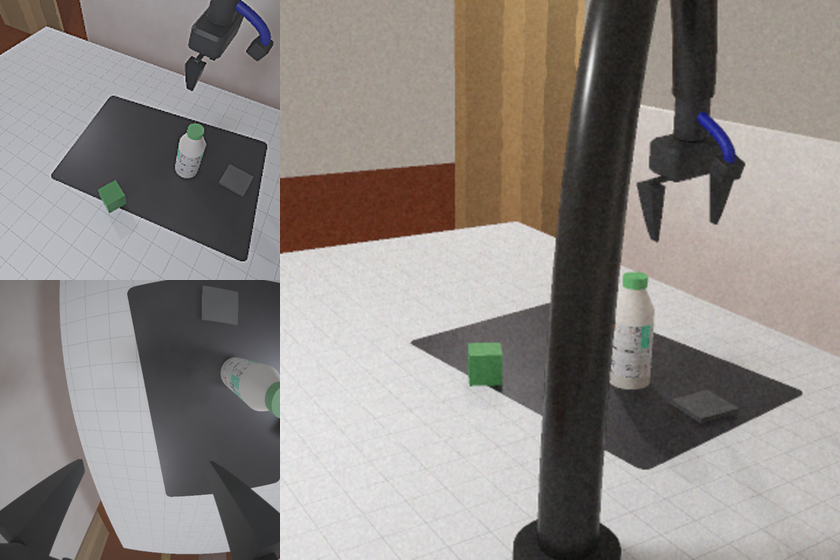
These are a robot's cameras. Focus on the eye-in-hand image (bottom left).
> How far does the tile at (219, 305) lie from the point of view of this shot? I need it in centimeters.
17.5 centimeters.
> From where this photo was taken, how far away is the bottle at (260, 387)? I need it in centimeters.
11.9 centimeters.
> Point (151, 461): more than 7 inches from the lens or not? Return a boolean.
True
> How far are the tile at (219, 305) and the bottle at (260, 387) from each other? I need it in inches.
5.7 inches.
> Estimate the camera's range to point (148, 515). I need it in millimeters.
418 millimeters.
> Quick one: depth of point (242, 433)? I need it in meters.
0.256 meters.
